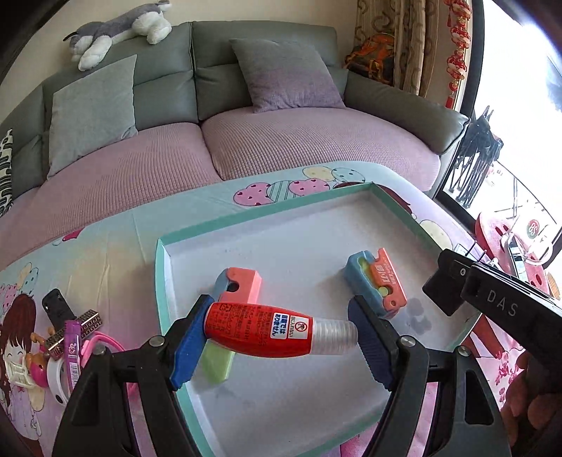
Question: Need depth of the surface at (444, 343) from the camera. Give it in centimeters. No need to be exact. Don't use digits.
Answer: Sixteen centimetres

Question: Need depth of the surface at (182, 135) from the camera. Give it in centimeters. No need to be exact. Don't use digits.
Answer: Fifty-five centimetres

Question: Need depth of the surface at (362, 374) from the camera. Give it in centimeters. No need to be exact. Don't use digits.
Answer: Fifteen centimetres

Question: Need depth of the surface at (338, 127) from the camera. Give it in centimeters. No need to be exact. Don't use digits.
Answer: Fifty-five centimetres

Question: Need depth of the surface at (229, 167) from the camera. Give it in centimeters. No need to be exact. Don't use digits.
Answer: Forty-three centimetres

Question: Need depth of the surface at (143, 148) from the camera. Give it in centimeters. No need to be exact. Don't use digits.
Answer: Forty-six centimetres

